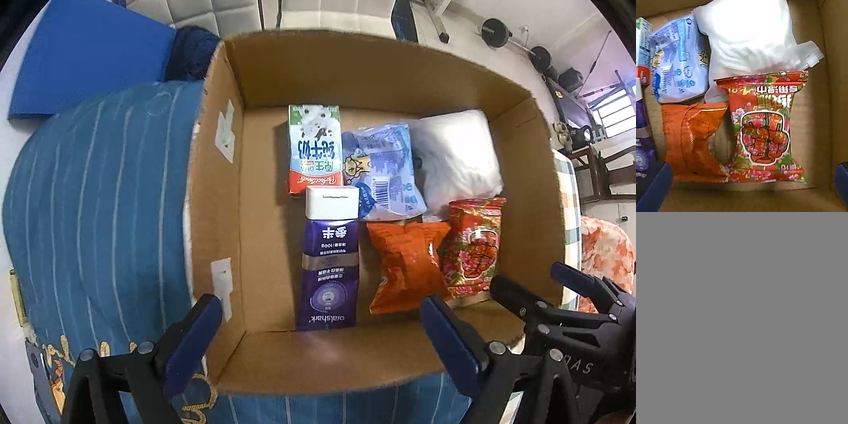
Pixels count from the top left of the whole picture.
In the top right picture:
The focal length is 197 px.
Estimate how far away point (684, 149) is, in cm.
19.2
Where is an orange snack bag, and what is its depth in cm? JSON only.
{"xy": [688, 139], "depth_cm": 19.1}
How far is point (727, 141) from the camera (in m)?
0.218
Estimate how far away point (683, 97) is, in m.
0.199
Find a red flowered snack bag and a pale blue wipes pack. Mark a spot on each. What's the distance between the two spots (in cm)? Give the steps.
Red flowered snack bag: at (767, 129), depth ≈ 19.0 cm
Pale blue wipes pack: at (679, 62), depth ≈ 19.6 cm
Gap in the image plane ≈ 11.5 cm
Depth gap = 19.6 - 19.0 = 0.6 cm
Distance = sqrt(gap in the image plane^2 + depth gap^2) = sqrt(11.5^2 + 0.6^2) = 11.5 cm
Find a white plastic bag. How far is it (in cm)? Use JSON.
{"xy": [751, 31], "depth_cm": 18.8}
